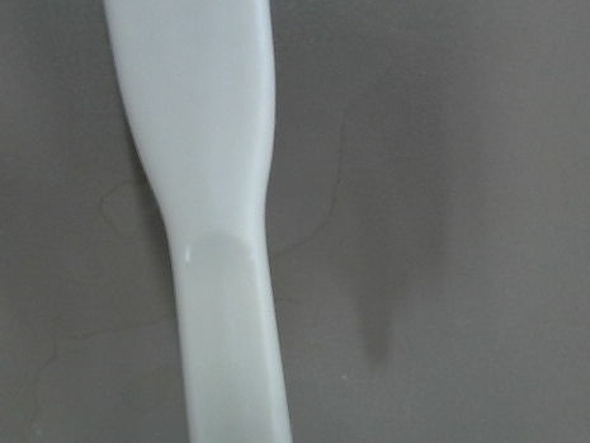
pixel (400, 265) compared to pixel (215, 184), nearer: pixel (215, 184)
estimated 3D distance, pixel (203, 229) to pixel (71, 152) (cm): 5.8
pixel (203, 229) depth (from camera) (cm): 16.2
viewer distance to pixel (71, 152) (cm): 18.7
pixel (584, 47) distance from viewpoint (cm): 20.1
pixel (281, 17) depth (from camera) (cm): 18.8
